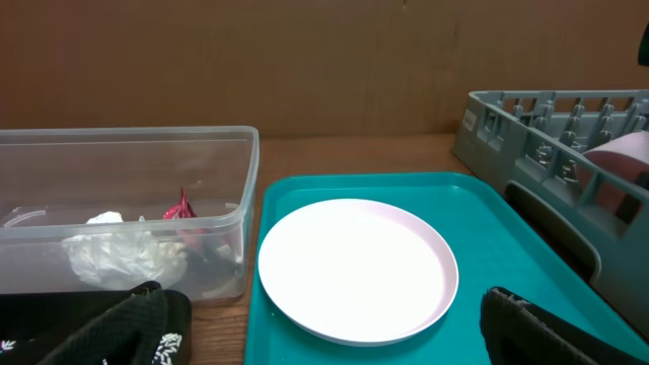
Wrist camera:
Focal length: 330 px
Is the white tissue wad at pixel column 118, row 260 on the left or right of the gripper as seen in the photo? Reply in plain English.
Confirmed: left.

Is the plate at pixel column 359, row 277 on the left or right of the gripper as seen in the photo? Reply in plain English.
Confirmed: right.

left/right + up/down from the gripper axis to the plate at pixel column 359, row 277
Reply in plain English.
To line the gripper up with the plate at pixel column 359, row 277 in its own frame, it should move 33 millimeters to the right and 144 millimeters down.

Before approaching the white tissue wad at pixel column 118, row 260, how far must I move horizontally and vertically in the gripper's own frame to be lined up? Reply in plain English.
You'd move 154 millimeters to the left and 87 millimeters down.

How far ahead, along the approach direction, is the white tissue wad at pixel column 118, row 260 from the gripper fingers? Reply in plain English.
123 millimeters more.

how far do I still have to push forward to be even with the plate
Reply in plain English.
Approx. 170 millimeters.

